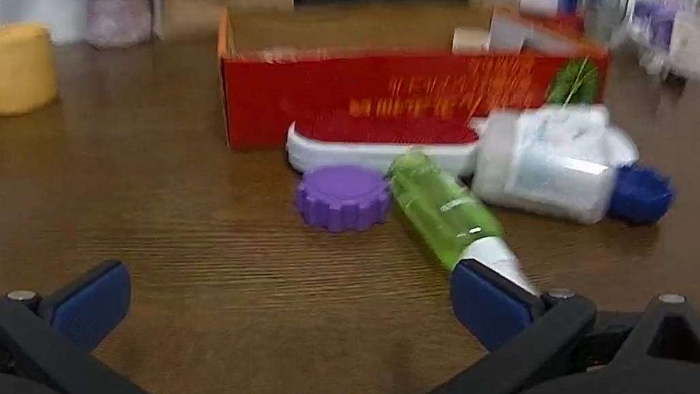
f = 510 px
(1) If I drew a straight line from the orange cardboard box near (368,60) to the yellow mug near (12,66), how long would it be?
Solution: 34.6 centimetres
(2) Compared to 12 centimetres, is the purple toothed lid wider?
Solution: nope
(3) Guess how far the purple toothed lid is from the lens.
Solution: 27.4 centimetres
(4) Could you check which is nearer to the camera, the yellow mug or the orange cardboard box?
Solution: the orange cardboard box
